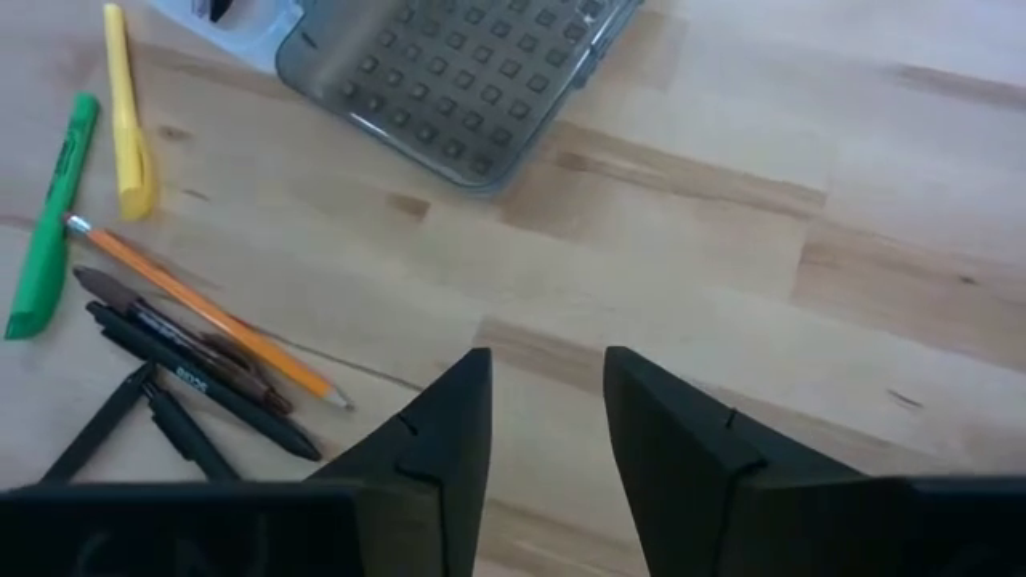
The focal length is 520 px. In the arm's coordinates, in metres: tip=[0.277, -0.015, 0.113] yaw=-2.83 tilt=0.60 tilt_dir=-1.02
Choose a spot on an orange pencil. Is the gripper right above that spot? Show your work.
Orange pencil: at (204, 308)
Going straight down, the gripper lands at: (582, 393)
Offset right in the picture ≈ -0.190 m
Offset up in the picture ≈ 0.042 m
Picture right, in the arm's axes = (cos(yaw), sin(yaw)) = (cos(-2.83), sin(-2.83)) = (-0.952, -0.307)
Picture up, in the arm's axes = (-sin(yaw), cos(yaw)) = (0.307, -0.952)
Move = offset right · picture right + offset up · picture up = -0.190 · (-0.952, -0.307) + 0.042 · (0.307, -0.952) = (0.194, 0.018) m
Goal = tip + move = (0.277, -0.015) + (0.194, 0.018) = (0.471, 0.003) m
Length of the move = √(0.194² + 0.018²) = 0.195 m
Lined up (within 0.02 m)? 0.195 ≥ 0.02, so no
